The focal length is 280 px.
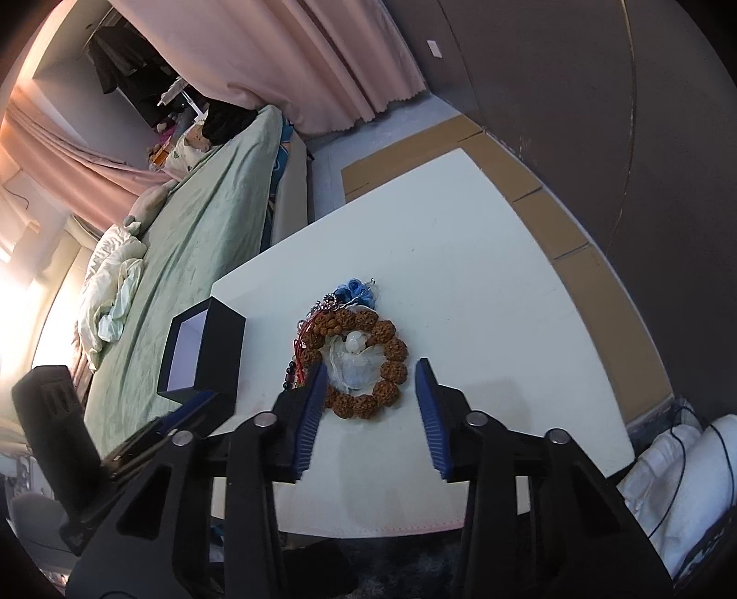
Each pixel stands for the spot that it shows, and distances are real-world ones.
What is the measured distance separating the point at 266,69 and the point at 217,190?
92.8 centimetres

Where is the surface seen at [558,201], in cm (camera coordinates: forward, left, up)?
(68.1, -56.7, 28.3)

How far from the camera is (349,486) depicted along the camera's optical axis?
18.3 centimetres

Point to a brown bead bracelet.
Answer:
[363,363]

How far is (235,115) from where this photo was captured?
3.662 feet

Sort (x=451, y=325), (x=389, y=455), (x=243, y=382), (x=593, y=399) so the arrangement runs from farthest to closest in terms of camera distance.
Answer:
(x=243, y=382), (x=451, y=325), (x=389, y=455), (x=593, y=399)

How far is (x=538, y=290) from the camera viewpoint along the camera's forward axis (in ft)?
0.62

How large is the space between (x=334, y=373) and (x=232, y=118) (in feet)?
4.85

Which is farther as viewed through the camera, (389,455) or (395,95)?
(395,95)

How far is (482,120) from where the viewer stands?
938 mm

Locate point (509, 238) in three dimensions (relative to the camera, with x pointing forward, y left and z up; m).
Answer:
(0.222, -0.122, 0.050)

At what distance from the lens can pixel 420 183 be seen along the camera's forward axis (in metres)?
0.31

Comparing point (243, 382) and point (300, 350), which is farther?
point (243, 382)

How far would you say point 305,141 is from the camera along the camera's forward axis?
1.54 m

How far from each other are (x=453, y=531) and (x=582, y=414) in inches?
4.39

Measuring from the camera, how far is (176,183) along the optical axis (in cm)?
142.1

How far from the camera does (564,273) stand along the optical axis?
1.924 feet

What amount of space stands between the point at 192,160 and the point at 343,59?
1106 mm
